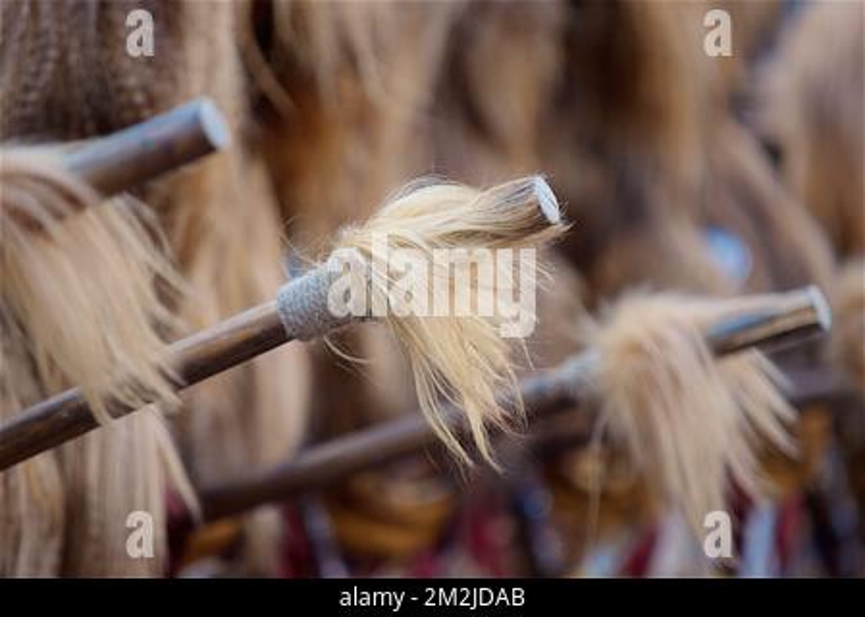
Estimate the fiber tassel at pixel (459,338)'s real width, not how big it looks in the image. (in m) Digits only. 0.11
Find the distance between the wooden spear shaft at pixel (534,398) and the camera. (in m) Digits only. 1.61
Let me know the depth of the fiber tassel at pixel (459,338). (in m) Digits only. 1.28
